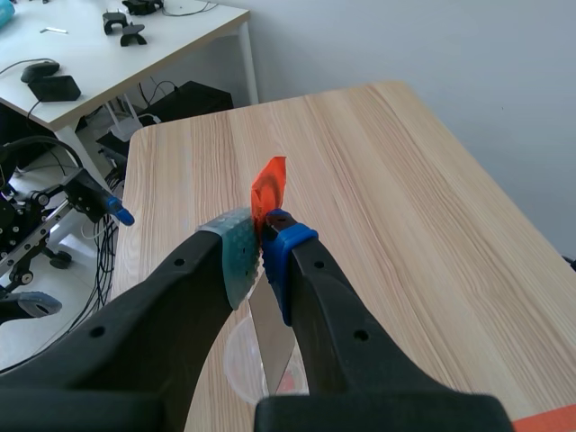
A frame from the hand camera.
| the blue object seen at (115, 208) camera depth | 35.1 centimetres |
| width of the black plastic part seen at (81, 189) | 5.2 centimetres |
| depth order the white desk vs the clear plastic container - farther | The white desk |
